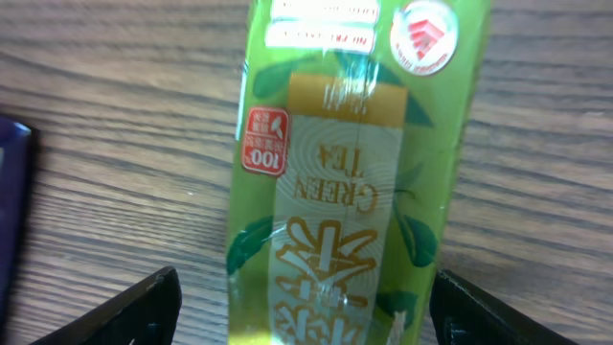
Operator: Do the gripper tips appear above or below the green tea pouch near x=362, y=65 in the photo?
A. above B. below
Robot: B
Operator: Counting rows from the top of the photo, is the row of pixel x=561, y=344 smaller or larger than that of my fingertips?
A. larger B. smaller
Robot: A
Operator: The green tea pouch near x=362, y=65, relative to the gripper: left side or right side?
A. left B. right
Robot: B
